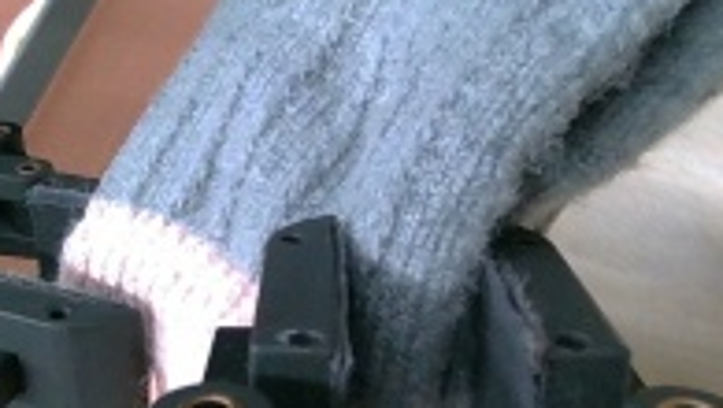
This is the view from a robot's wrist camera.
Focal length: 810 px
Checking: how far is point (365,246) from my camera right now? 9.7 centimetres
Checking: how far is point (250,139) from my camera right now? 11.6 centimetres
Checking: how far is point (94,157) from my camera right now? 31.3 centimetres
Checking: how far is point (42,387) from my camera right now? 12.7 centimetres
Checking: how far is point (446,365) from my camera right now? 9.6 centimetres
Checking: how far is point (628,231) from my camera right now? 21.4 centimetres
